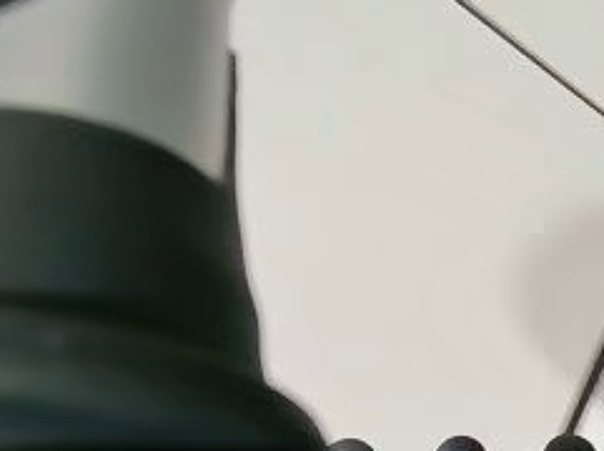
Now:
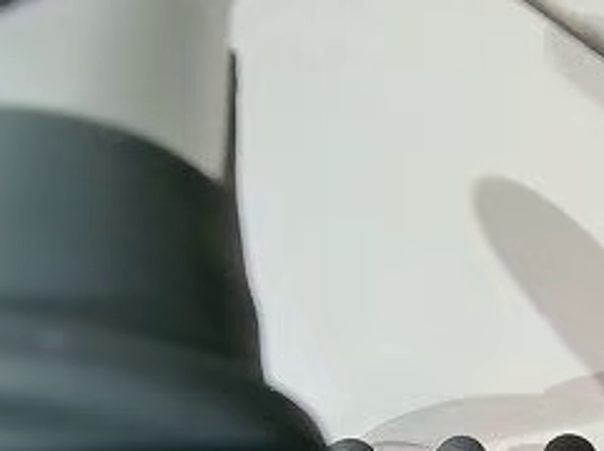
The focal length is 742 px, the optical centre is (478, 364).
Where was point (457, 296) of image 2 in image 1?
hidden
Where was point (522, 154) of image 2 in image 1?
out of view
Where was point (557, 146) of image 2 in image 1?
out of view
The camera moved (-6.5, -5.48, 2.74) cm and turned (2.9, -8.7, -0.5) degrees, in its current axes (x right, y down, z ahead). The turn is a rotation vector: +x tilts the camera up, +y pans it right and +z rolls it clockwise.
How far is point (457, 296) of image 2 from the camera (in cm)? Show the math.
Match in image 1: hidden, so can't triangulate
Depth: about 19.3 cm
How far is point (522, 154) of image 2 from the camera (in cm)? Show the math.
Match in image 1: out of view, so can't triangulate
Depth: about 18.5 cm
